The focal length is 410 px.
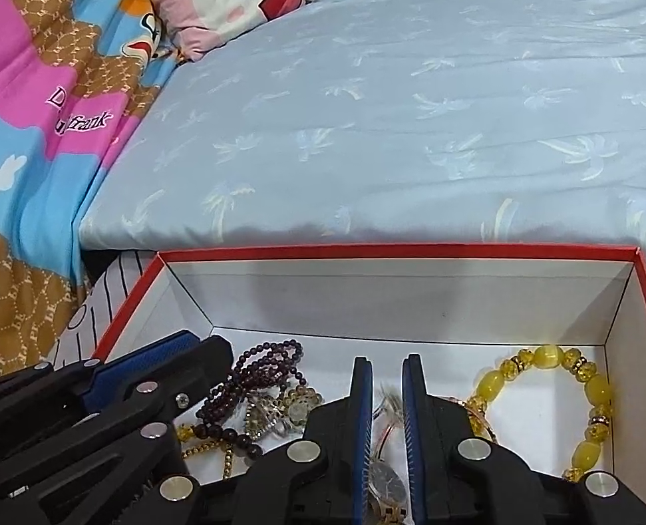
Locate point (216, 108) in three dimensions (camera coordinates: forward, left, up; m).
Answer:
(0.422, 0.121, 0.168)

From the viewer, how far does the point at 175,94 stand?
0.53m

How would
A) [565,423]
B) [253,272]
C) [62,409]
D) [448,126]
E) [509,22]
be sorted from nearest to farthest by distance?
1. [62,409]
2. [565,423]
3. [253,272]
4. [448,126]
5. [509,22]

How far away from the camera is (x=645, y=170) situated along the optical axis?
177 millimetres

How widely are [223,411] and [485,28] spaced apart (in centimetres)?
47.8

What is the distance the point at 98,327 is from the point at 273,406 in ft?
0.60

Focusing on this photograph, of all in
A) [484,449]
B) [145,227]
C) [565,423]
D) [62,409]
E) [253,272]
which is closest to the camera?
[484,449]

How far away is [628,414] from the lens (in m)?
0.12

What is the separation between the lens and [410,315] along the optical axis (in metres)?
0.18

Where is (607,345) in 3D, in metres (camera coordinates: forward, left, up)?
(0.152, -0.127, -0.038)

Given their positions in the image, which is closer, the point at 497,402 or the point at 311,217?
the point at 497,402

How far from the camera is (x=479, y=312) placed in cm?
16.7

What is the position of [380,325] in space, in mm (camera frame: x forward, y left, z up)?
(193, -27, -30)

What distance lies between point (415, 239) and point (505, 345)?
0.07 meters

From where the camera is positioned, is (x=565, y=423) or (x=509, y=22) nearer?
(x=565, y=423)

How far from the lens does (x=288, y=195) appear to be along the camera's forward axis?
259 millimetres

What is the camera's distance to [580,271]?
5.25 inches

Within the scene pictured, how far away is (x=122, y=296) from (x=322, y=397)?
20.1cm

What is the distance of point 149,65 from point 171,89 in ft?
0.28

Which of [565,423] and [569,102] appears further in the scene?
[569,102]

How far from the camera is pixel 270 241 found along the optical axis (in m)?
0.24

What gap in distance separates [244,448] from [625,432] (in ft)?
0.54

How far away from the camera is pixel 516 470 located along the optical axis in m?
0.06
